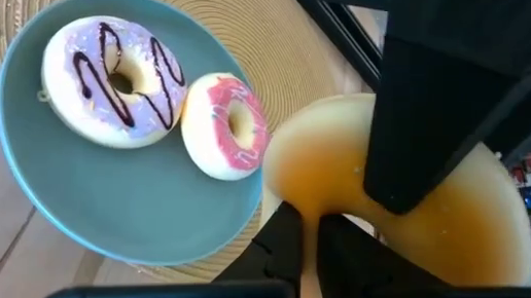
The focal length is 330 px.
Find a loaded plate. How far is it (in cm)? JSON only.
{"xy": [103, 207], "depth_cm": 19.4}
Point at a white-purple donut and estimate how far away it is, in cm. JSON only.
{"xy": [113, 78], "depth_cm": 20.7}
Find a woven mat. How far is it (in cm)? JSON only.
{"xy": [288, 53], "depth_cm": 38.7}
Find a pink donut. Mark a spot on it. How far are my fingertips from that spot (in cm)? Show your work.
Where the fingertips would meet: at (311, 216), depth ≈ 11.0 cm
Pink donut: at (226, 124), depth ≈ 23.0 cm
Forward = object depth - fingertip depth = 23.0 - 11.0 = 12.0 cm
Right of the fingertips ≈ -4.7 cm
Down from the fingertips ≈ -4.2 cm
Total distance = √(forward² + right² + down²) = √(12.0² + (-4.7)² + (-4.2)²) = 13.6 cm
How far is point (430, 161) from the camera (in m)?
0.07
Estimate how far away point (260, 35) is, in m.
0.36
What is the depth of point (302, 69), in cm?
40.0
